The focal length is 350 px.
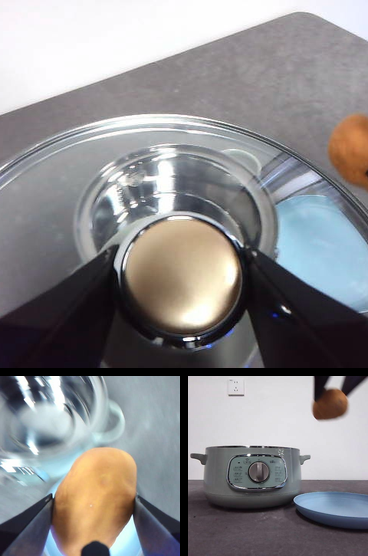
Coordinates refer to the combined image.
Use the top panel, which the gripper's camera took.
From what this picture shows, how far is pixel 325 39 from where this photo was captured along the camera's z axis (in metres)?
0.991

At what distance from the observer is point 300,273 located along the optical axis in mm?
481

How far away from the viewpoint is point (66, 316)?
0.085 meters

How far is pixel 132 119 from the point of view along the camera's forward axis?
205mm

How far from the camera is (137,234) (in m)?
0.114

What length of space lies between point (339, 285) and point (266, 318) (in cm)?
42.3

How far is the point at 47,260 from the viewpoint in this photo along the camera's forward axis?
0.520 meters

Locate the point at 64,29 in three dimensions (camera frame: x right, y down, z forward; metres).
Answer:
(-0.245, -0.316, 0.712)

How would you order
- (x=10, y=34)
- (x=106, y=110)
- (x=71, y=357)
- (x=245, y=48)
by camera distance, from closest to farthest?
(x=71, y=357), (x=10, y=34), (x=106, y=110), (x=245, y=48)

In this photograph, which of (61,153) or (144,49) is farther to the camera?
(144,49)

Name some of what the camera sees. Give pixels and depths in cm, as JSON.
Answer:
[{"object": "lid", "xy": [28, 229], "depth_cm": 55.3}]

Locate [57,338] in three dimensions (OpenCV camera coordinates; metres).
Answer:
(-0.030, 0.036, 0.081)

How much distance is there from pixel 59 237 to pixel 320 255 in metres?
0.385

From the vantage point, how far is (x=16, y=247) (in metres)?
0.532

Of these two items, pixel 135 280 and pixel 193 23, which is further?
pixel 193 23

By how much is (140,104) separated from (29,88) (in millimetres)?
238

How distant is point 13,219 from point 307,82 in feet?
2.317

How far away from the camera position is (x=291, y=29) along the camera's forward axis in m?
1.031
